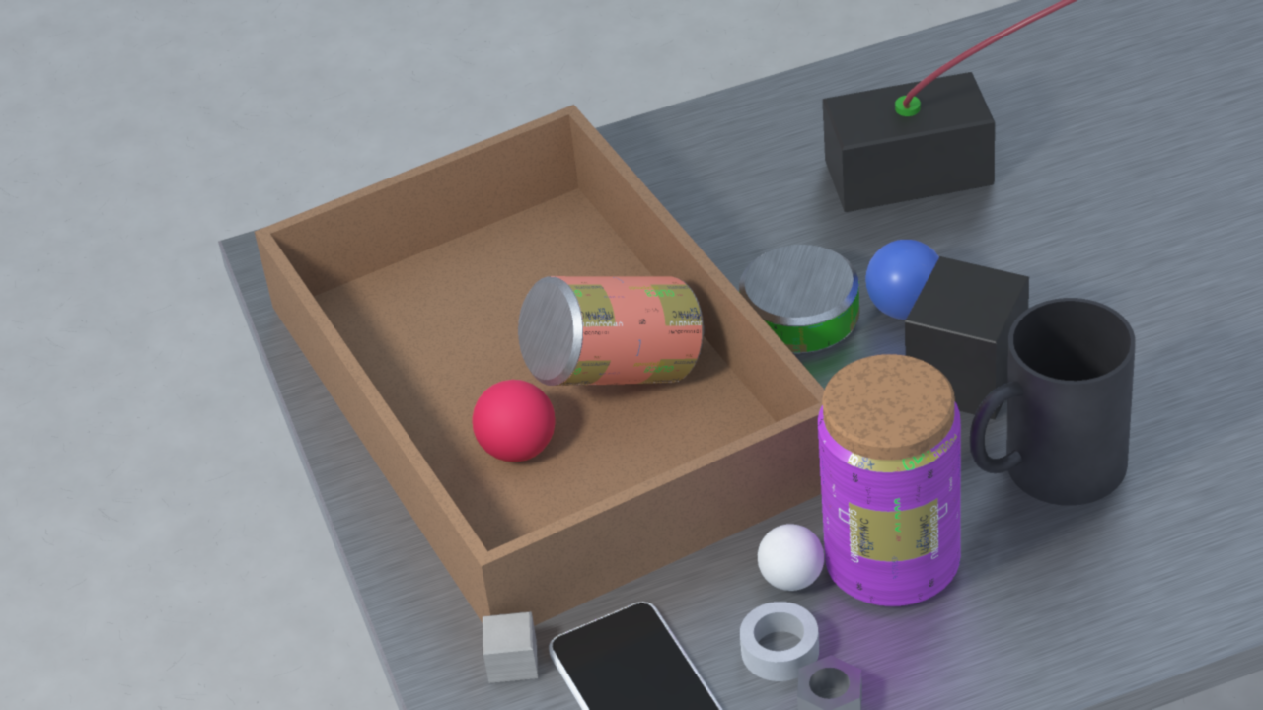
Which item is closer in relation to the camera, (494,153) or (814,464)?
(814,464)

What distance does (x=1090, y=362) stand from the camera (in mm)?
1742

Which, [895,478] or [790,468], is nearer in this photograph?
[895,478]

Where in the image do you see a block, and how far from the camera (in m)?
[509, 647], 1.644 m

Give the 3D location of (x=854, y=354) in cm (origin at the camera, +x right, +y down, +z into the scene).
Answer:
(15.7, 0.0, 185.2)

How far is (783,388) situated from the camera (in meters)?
1.766

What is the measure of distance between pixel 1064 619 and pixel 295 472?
3.917 feet

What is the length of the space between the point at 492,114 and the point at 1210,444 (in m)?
1.471

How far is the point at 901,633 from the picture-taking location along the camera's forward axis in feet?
5.464

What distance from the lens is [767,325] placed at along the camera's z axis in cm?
177.2

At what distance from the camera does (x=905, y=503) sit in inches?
63.34

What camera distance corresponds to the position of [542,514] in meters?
1.763

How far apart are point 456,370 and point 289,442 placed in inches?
34.58

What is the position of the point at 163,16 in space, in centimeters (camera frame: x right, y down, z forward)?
(-58.5, -42.4, 328.2)

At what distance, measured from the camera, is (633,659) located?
1659mm

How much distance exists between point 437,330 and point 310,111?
49.80 inches

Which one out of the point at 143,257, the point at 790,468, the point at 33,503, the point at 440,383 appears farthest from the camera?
the point at 143,257

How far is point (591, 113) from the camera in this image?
3066mm
